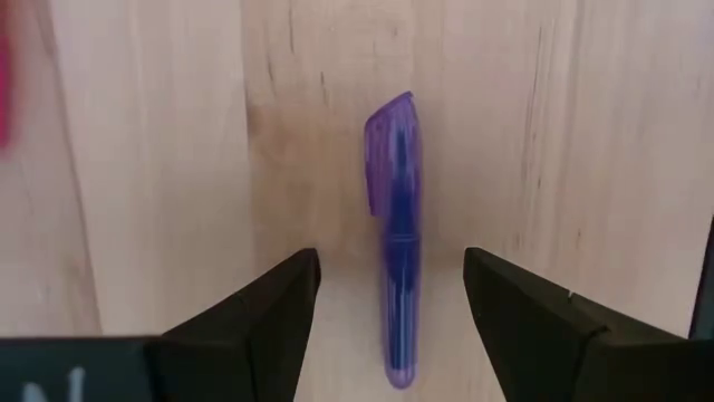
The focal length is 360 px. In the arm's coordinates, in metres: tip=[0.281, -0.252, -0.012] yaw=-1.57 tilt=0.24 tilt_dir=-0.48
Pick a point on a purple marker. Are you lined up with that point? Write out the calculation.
Purple marker: pixel (397, 241)
Going straight down, the gripper lands at: (393, 267)
Gap right in the image ≈ -0.001 m
Gap up in the image ≈ 0.011 m
Image right, in the arm's axes = (cos(yaw), sin(yaw)) = (cos(-1.57), sin(-1.57)) = (0.001, -1.000)
Image up, in the arm's axes = (-sin(yaw), cos(yaw)) = (1.000, 0.001)
Move = gap right × image right + gap up × image up = -0.001 × (0.001, -1.000) + 0.011 × (1.000, 0.001) = (0.011, 0.001) m
New position = tip + move = (0.281, -0.252) + (0.011, 0.001) = (0.292, -0.251) m
Length of the move = √(0.011² + 0.001²) = 0.011 m
Lined up (within 0.02 m)? 0.011 < 0.02, so yes
